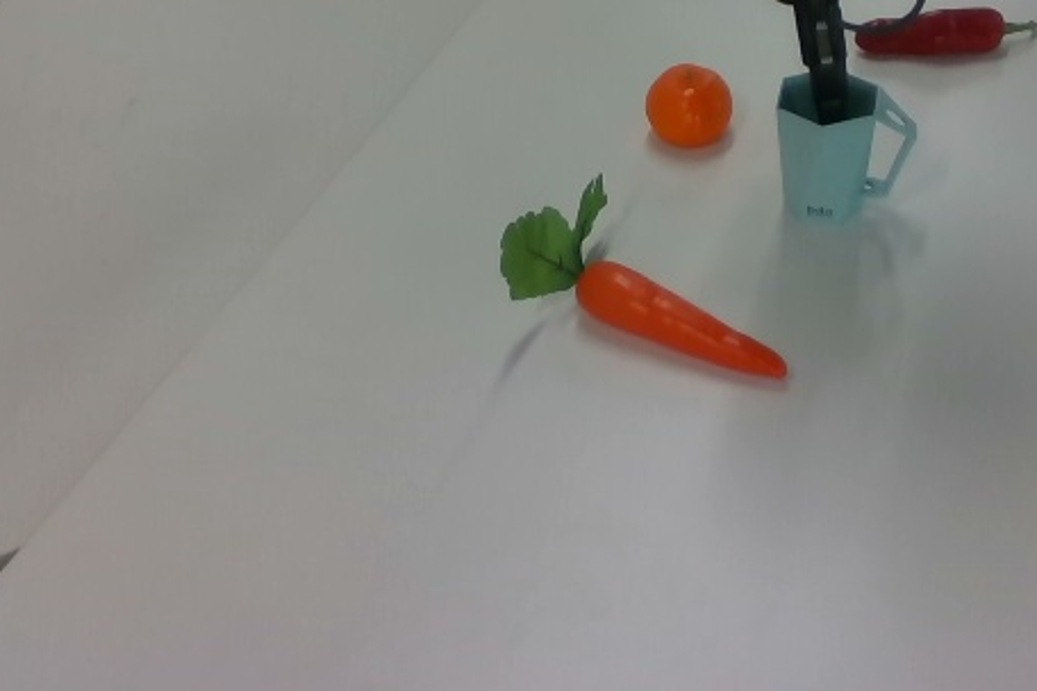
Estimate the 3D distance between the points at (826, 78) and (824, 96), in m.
0.026
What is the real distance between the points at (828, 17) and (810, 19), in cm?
1.3
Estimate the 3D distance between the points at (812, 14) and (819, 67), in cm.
3.9
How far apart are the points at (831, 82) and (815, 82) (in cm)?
1.2
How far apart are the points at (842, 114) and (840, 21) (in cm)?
8.9
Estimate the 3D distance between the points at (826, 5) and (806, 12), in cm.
1.6
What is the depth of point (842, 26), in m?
1.049
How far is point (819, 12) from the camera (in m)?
1.020
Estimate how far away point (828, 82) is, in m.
1.037
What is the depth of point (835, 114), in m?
1.093
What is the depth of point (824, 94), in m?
1.060
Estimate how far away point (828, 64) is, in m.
1.017
